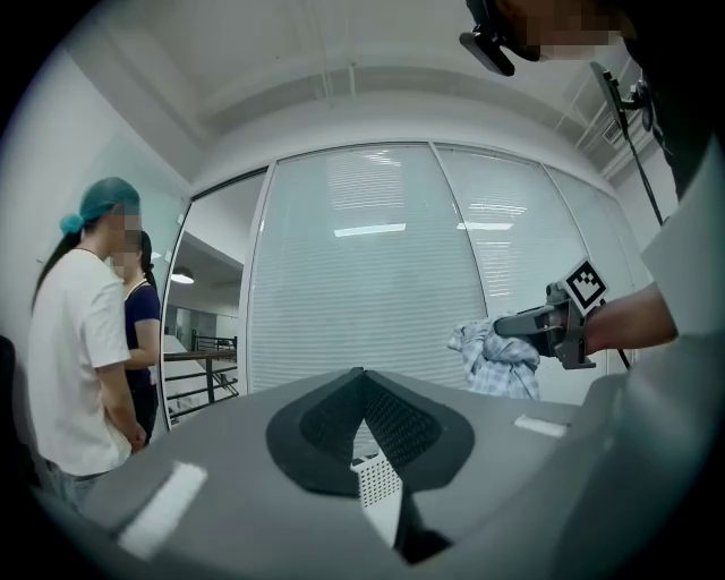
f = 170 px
Does the surface at column 269, row 146 appear deeper in the image than the surface at column 263, row 235? Yes.
Check whether the distance from the camera to the blinds at pixel column 374, row 262 exceeds 110 centimetres. No.
What depth would a depth sensor at the camera report for the surface at column 386, row 361? Tell me briefly. Estimated at 65.5 centimetres.
